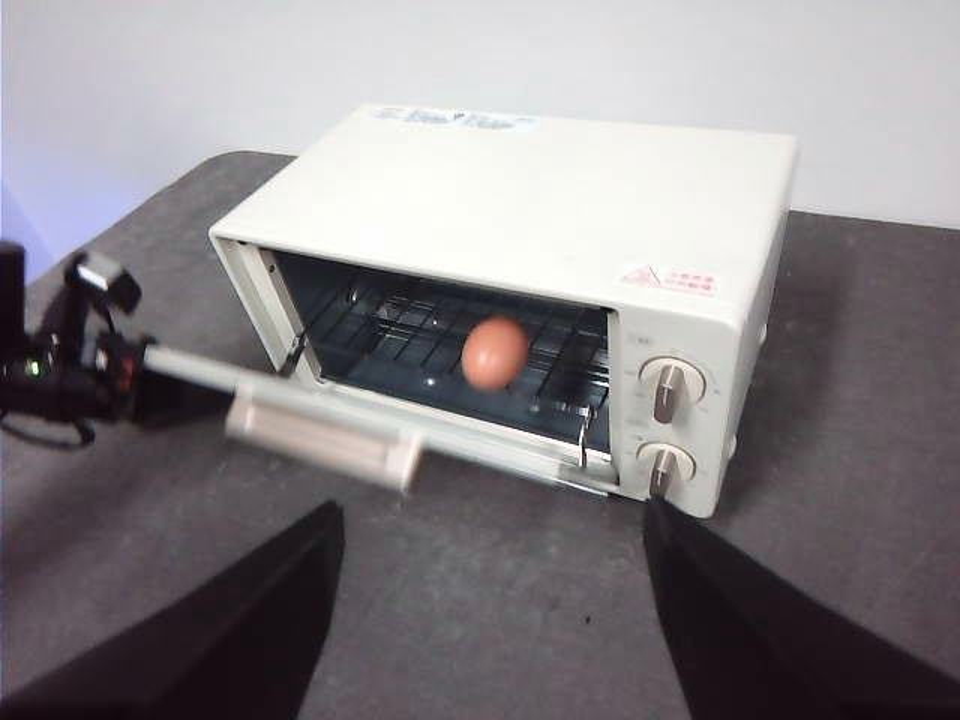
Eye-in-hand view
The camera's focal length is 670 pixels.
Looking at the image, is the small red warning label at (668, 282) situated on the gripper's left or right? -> right
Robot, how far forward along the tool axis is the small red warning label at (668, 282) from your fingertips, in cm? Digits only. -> 25.1
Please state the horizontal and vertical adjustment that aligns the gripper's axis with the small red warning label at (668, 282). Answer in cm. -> right: 9.5, down: 2.2
